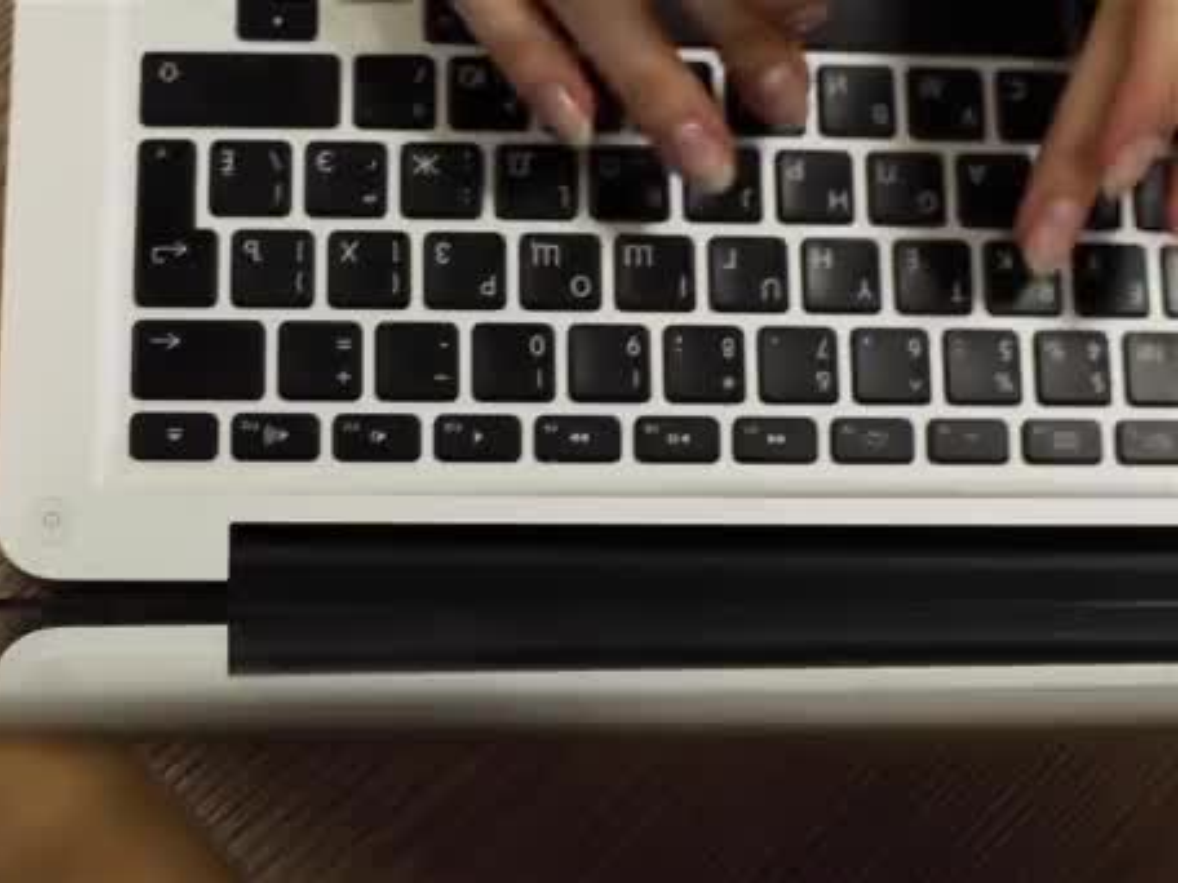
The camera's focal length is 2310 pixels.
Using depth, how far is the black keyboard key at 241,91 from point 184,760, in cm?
14.3 cm.
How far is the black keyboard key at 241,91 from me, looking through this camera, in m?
0.477 m.
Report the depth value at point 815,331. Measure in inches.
18.7 in.
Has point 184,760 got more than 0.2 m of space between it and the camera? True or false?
True.
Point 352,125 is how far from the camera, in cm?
47.7 cm.
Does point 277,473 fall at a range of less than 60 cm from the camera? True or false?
True.
